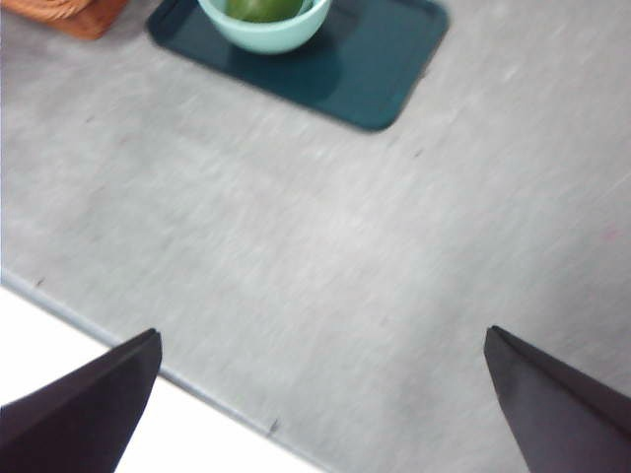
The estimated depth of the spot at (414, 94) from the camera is 16in.
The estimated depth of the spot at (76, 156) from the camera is 16in.
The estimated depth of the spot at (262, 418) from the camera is 12in.
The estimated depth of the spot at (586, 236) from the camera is 14in.
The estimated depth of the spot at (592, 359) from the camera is 12in.
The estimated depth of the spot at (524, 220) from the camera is 14in.
